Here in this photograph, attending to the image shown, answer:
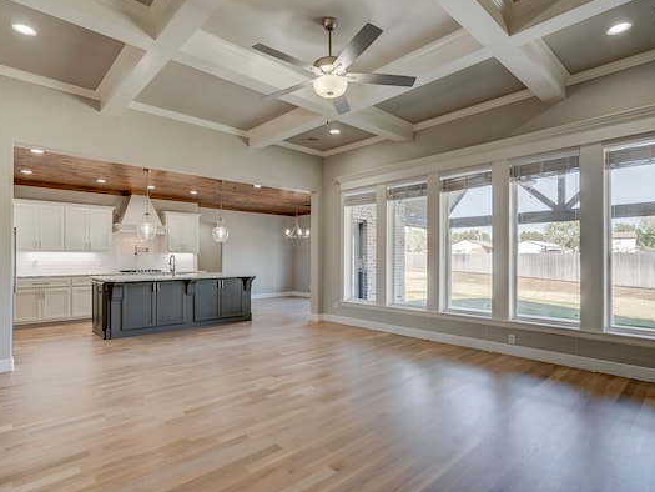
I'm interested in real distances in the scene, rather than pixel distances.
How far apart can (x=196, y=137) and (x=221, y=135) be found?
0.42 metres

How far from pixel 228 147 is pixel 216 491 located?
5.01 meters

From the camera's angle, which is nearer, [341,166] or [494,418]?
[494,418]

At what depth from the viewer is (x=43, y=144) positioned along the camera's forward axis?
426 cm

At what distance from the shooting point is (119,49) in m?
3.67

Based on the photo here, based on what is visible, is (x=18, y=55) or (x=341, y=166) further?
(x=341, y=166)

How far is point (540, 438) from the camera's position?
2.57 m

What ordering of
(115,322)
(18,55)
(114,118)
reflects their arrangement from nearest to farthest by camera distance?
(18,55) < (114,118) < (115,322)

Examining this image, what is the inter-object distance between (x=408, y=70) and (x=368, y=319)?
4106mm

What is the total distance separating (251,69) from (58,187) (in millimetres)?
6354

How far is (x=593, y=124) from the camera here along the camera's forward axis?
4166 millimetres

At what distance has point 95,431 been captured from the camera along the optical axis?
262 cm

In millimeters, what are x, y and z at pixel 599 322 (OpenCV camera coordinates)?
(2994, 848, 4122)

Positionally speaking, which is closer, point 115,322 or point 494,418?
point 494,418

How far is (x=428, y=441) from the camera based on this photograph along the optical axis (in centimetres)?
253

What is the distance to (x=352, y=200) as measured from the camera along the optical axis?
7041 mm

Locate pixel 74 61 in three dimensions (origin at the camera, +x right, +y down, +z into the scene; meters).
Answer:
(-2.65, -1.92, 3.88)

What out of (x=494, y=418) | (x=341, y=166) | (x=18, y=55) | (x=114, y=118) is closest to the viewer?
(x=494, y=418)

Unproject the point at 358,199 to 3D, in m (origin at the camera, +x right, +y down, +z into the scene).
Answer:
(0.58, -0.87, 6.94)

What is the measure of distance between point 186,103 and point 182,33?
195cm

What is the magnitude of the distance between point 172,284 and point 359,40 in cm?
520

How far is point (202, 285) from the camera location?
6823 millimetres

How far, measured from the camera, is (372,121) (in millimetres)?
5271
